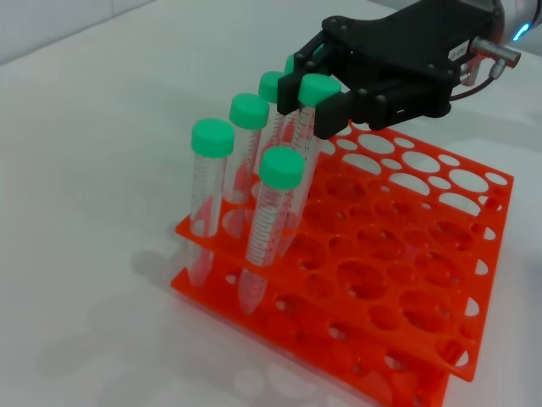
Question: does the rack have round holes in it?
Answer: yes, lots of them

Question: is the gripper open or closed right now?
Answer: it looks closed around a capped tube.

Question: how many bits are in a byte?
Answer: eight bits

Question: What is the distance between the camera and the orange-red test tube rack at [200, 237]? I need it in cm.
Answer: Around 28.2 cm.

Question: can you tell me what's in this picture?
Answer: a black robot gripper is at a green-capped clear tube in a red rack with several similar tubes, all on a pale surface.

